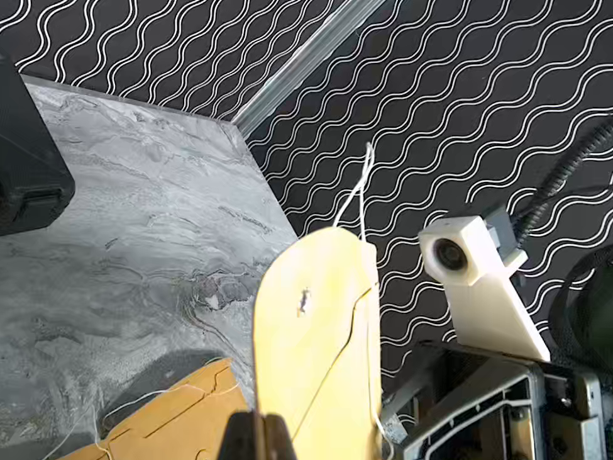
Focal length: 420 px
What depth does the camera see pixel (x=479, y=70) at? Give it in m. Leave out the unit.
0.689
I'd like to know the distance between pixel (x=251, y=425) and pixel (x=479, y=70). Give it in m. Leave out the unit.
0.719
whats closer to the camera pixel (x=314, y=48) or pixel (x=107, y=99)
pixel (x=107, y=99)
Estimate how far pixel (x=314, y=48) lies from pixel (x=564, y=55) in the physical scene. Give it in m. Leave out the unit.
0.403
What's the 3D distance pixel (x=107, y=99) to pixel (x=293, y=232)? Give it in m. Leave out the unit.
0.387
